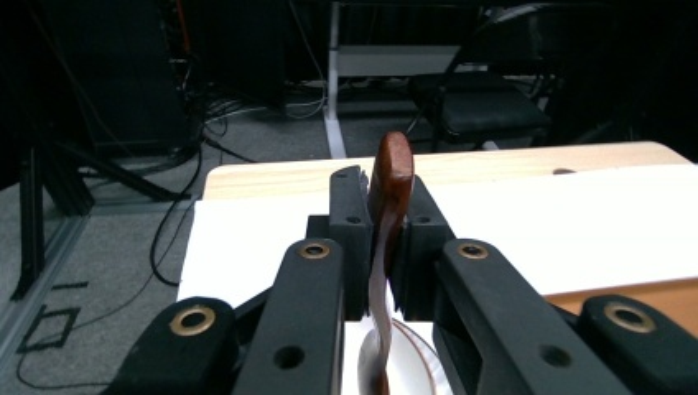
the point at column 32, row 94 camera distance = 105.2 cm
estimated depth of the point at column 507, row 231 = 42.5 cm
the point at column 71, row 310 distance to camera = 102.3 cm
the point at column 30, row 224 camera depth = 108.1 cm
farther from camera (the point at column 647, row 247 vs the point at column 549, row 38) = the point at column 549, row 38
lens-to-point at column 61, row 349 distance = 93.7 cm
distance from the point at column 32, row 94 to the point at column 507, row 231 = 133.7 cm
